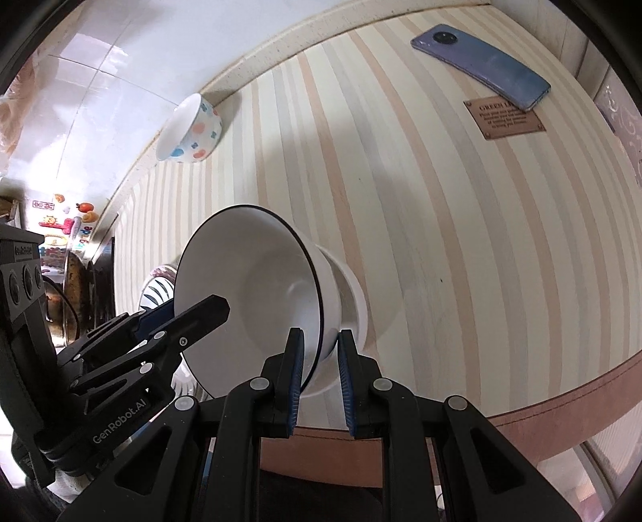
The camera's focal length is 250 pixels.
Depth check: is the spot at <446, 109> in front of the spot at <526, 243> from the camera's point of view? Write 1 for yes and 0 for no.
0
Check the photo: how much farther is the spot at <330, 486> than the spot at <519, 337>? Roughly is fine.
5 centimeters
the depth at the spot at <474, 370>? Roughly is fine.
15 centimeters
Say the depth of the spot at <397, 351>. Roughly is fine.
18 centimeters
